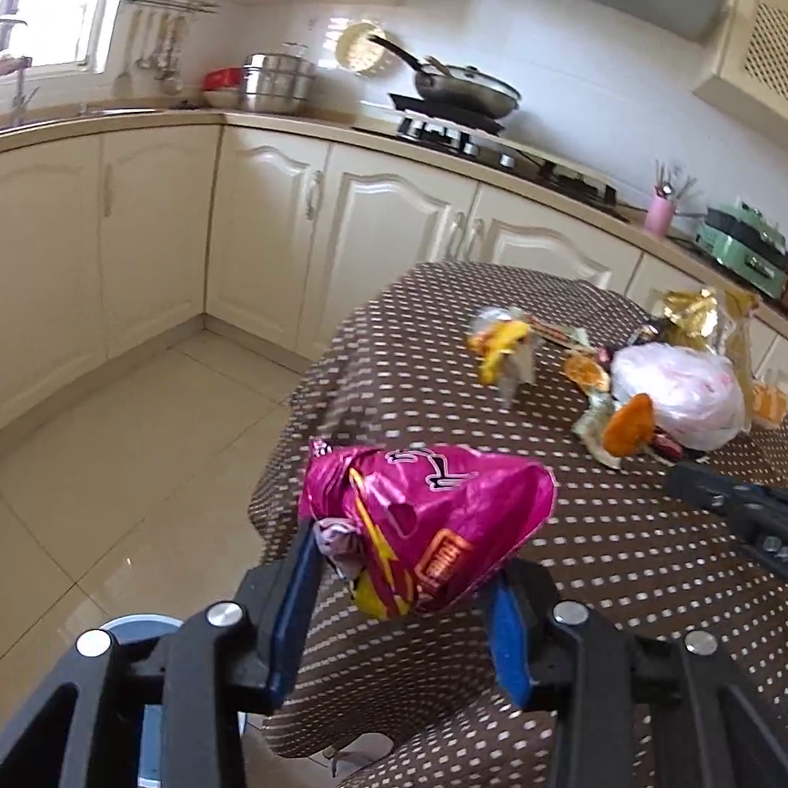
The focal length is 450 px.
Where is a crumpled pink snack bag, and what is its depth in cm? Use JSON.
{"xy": [426, 521], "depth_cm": 9.5}
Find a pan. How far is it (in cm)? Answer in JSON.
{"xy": [462, 91], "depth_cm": 99.6}
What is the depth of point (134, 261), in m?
1.063
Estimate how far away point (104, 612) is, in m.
0.691
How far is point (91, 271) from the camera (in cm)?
93.5
